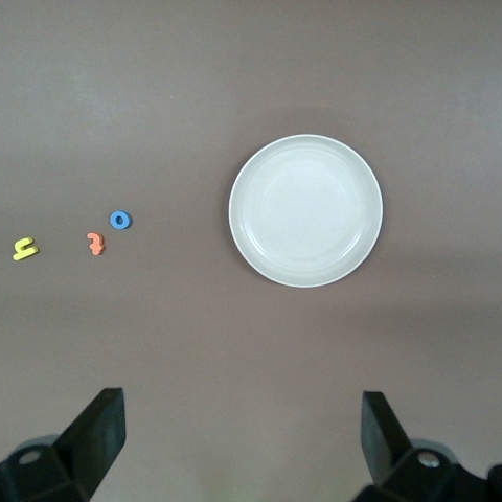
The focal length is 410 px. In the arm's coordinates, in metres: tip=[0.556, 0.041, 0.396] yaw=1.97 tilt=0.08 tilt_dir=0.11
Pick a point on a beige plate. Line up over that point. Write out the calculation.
Beige plate: pixel (304, 209)
Going straight down, the gripper lands at: (269, 240)
Error right in the image ≈ 0.048 m
Error up in the image ≈ 0.043 m
Image right, in the arm's axes = (cos(yaw), sin(yaw)) = (cos(1.97), sin(1.97)) = (-0.389, 0.921)
Image up, in the arm's axes = (-sin(yaw), cos(yaw)) = (-0.921, -0.389)
Move = error right · image right + error up · image up = 0.048 · (-0.389, 0.921) + 0.043 · (-0.921, -0.389) = (-0.058, 0.027) m
Target = tip + move = (0.556, 0.041) + (-0.058, 0.027) = (0.498, 0.068) m
Length of the move = √((-0.058)² + 0.027²) = 0.064 m
Lined up before moving (within 0.02 m)? 0.064 ≥ 0.02, so no
